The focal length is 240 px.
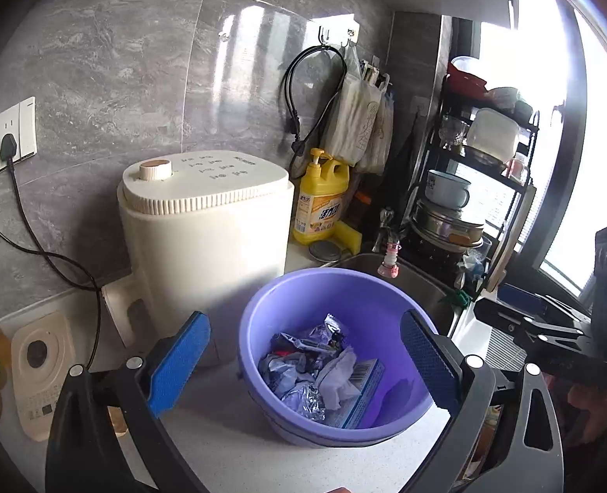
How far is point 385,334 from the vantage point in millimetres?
268

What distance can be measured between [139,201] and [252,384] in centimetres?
17.2

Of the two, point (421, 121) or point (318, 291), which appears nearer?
point (318, 291)

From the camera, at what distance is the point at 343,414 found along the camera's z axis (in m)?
0.20

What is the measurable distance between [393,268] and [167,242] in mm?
460

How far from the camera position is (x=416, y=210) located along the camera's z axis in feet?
2.10

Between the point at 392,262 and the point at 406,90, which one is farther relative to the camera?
the point at 406,90

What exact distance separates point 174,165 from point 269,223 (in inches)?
5.67

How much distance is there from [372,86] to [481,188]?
1.564ft

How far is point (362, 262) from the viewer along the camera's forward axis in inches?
25.39

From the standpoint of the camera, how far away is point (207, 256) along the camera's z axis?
0.21m

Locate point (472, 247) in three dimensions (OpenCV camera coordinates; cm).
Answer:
(45.5, 0.3, 52.8)

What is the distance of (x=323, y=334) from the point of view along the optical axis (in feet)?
0.88

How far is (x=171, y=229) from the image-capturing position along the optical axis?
17.7 centimetres

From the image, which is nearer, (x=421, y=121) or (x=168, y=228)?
(x=168, y=228)

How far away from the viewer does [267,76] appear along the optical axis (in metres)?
0.38

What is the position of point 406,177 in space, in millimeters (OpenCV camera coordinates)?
(301, -202, 638)

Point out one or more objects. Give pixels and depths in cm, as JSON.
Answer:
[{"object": "bucket", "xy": [264, 304], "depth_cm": 22.4}]
